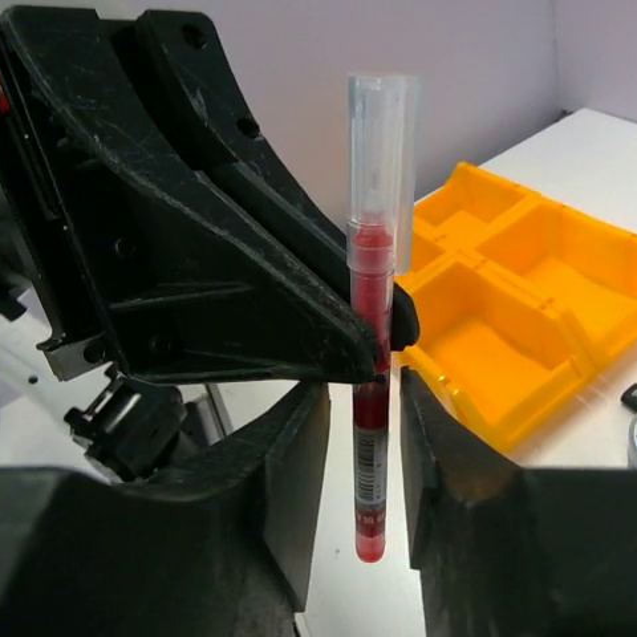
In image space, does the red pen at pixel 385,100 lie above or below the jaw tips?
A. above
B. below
A
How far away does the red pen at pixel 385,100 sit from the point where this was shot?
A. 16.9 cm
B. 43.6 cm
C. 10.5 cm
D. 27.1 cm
C
